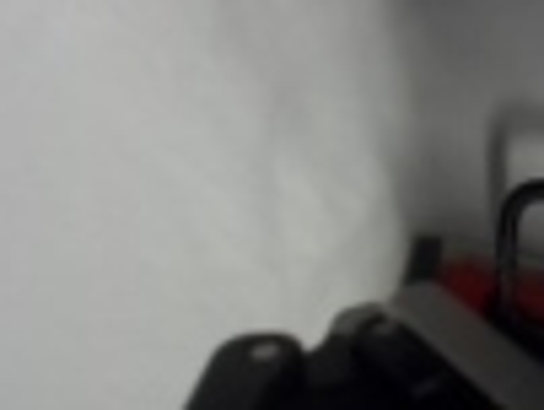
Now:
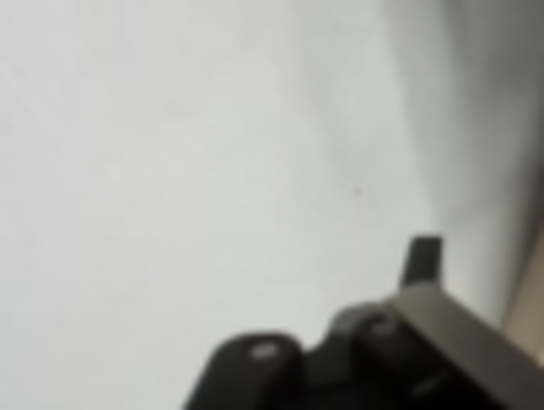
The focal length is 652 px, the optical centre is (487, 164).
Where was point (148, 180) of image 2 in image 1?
out of view
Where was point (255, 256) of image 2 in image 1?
[196, 48]
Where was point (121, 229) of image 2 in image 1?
[42, 27]
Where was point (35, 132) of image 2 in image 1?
out of view
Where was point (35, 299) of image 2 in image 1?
out of view
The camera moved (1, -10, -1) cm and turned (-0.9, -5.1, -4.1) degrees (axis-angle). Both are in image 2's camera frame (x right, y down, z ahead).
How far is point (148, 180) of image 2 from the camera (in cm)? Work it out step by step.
In image 1: out of view, so can't triangulate
Depth by eye ~ 27.6 cm
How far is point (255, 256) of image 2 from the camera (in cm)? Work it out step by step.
In image 1: (196, 48)
Lens distortion: small
With the camera's turn undone = (196, 48) rotated by (0.9, 5.1, 4.1) degrees = (271, 24)
Shift in y = 24 - 256 = -232 px
Pixels from centre = 24 - 164 = -140 px
Depth = (focal length * move down - pixels from centre * move ahead) / shift = (652 * (-10) - (-140) * (-1)) / (-232) = (-6520 - 140) / (-232) = -6660 / (-232) = 28.7 cm
